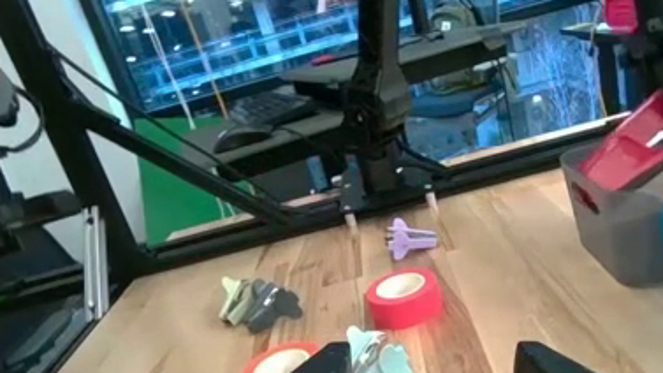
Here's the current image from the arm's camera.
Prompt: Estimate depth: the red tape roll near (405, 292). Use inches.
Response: That's 19.3 in.

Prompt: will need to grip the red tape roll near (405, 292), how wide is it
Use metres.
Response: About 0.063 m, judging by the image.

